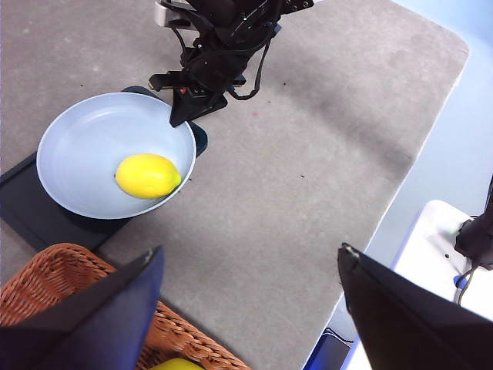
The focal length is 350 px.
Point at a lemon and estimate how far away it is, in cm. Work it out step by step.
Location: (148, 176)
Endpoints: (115, 176), (180, 176)
Apparent size = 180 - 115 = 65 px
Actual size ≈ 8.0 cm
Distance = focal length * actual size / apparent size = 350 * 8.0 / 65 = 43.1 cm
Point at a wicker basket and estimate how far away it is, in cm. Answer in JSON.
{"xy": [64, 269], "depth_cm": 38.2}
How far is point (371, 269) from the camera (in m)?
0.088
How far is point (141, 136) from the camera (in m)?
0.523
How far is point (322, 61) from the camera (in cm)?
66.4
